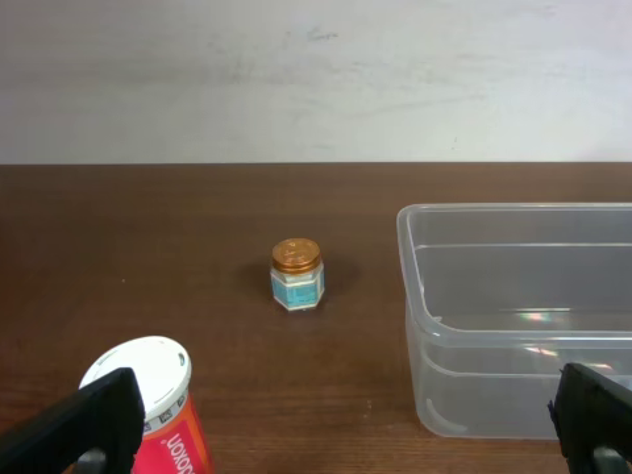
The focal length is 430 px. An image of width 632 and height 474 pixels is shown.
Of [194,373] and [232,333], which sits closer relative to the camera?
[194,373]

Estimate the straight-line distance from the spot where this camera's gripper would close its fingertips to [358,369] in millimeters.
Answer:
222

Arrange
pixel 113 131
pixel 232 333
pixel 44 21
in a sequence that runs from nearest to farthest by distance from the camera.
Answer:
1. pixel 232 333
2. pixel 44 21
3. pixel 113 131

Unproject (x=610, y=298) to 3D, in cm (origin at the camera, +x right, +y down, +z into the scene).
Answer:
(23.8, 5.0, 32.5)

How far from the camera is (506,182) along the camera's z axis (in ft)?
1.787

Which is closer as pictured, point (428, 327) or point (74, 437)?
point (74, 437)

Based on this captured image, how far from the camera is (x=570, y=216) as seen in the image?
29.1cm

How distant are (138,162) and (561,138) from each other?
607mm

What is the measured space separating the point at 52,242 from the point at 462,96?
1.699 feet

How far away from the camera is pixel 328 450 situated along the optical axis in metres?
0.256

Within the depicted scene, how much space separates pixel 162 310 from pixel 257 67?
0.341 metres

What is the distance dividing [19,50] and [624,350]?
0.713 m

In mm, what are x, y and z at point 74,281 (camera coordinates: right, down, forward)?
(-223, 41, 415)

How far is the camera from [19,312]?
38.1cm

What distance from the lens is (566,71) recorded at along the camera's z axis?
1.723 feet

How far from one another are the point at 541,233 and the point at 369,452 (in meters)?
0.193

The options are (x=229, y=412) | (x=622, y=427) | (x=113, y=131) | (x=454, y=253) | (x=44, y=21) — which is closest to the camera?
(x=622, y=427)

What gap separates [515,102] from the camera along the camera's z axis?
1.809 feet

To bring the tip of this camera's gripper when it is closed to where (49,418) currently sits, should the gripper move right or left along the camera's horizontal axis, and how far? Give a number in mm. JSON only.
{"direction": "left", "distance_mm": 51}

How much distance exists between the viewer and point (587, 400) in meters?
0.079

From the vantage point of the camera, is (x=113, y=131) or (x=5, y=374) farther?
(x=113, y=131)

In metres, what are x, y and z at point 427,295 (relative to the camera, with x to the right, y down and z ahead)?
(0.089, 0.047, 0.335)

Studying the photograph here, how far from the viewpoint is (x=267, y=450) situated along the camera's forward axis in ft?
0.851

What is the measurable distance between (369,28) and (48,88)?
434mm

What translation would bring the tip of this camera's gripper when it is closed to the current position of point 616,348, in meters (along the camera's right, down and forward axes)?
(0.134, 0.019, 0.093)

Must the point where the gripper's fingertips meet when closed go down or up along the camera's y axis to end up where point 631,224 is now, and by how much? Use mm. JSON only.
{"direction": "up", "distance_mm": 43}

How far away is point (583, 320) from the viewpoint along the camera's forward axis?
1.072 ft
